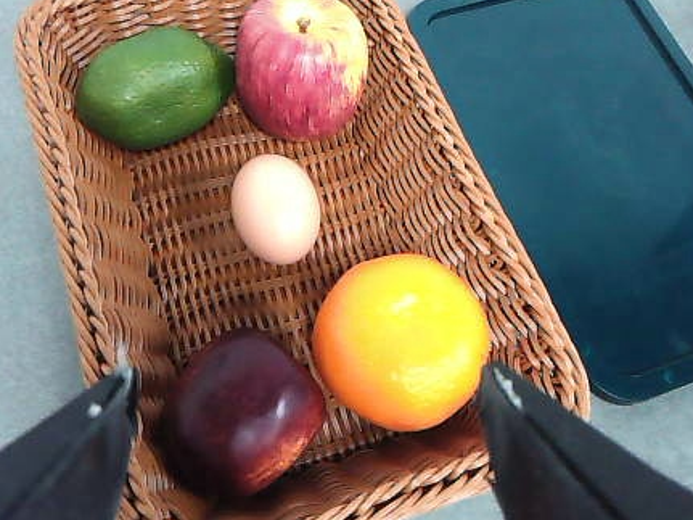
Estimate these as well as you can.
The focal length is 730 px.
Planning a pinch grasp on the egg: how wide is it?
1.8 inches
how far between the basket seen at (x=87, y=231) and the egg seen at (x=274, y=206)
3.4 inches
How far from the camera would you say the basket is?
12.8 inches
